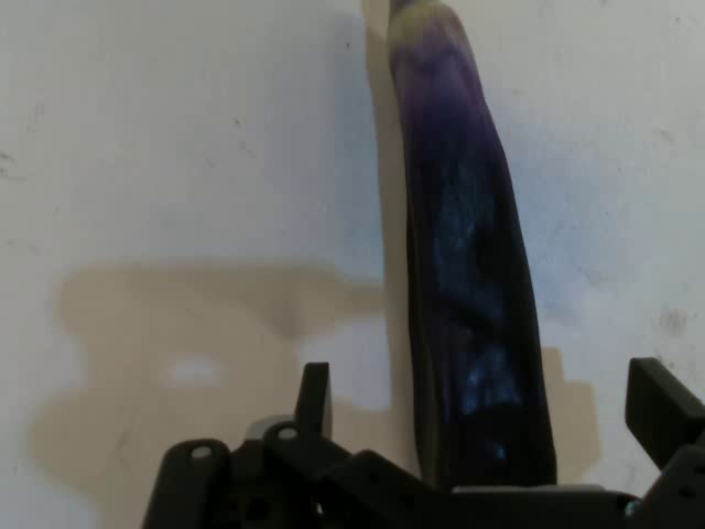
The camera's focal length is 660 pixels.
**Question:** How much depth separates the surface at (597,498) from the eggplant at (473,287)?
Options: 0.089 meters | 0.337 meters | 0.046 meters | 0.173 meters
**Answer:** 0.089 meters

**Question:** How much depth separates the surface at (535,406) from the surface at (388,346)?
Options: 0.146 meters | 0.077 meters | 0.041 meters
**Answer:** 0.041 meters

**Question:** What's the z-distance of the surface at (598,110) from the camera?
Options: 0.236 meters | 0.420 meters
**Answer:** 0.236 meters

